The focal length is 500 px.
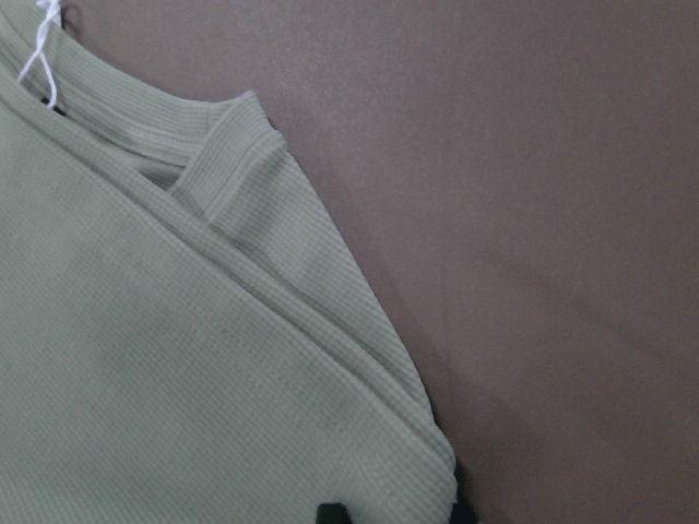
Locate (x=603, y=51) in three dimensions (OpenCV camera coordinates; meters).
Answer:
(0.083, -0.069, 0.166)

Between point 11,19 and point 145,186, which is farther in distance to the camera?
point 11,19

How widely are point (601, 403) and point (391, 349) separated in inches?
2.49

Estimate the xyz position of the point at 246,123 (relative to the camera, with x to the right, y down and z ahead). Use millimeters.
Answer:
(-38, -50, 183)

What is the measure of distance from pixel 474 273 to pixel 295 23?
0.114m

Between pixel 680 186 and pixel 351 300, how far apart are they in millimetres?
108

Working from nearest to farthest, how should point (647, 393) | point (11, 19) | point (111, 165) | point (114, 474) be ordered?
point (647, 393)
point (114, 474)
point (111, 165)
point (11, 19)

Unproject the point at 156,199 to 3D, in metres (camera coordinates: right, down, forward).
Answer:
(-0.072, -0.023, 0.186)

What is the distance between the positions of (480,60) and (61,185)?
16.3 cm

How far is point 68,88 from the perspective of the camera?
203mm

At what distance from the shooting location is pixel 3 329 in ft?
0.622

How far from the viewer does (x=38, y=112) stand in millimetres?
200

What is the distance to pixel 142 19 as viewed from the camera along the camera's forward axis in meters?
0.202

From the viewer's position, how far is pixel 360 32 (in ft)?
0.599

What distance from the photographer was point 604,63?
0.541 ft

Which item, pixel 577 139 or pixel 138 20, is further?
pixel 138 20

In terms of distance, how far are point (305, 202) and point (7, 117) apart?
13.3cm

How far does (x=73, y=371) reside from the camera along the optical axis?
0.181m

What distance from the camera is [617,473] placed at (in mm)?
144

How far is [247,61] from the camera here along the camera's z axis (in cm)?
19.1

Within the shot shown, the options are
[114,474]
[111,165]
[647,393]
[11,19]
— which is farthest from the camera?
[11,19]

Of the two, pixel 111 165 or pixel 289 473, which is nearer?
pixel 289 473

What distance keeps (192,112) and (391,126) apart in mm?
76
